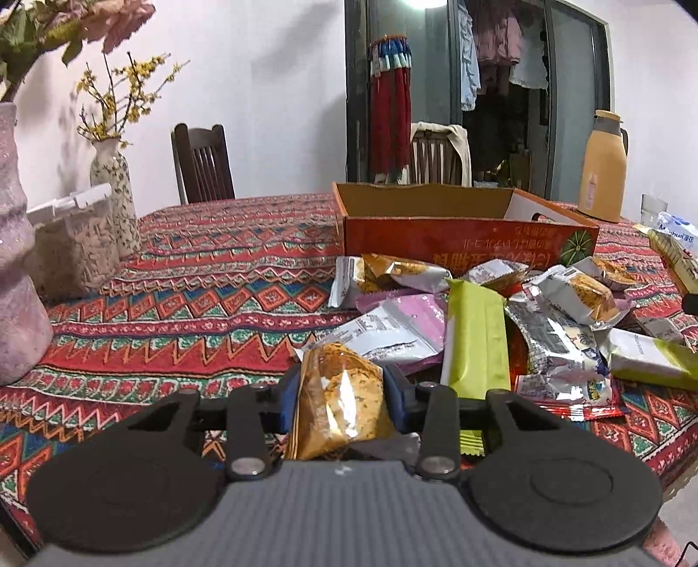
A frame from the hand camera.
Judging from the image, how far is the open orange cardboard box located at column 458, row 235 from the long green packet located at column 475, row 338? 15 centimeters
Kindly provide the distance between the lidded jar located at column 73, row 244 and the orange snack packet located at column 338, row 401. 37 centimeters
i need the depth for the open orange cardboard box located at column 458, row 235 31 centimeters
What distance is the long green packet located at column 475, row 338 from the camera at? 19 centimeters
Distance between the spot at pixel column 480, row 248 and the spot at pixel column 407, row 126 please 147 centimeters
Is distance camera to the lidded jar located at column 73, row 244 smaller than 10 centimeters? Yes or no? no
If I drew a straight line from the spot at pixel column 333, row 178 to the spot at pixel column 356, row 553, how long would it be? 212 centimeters
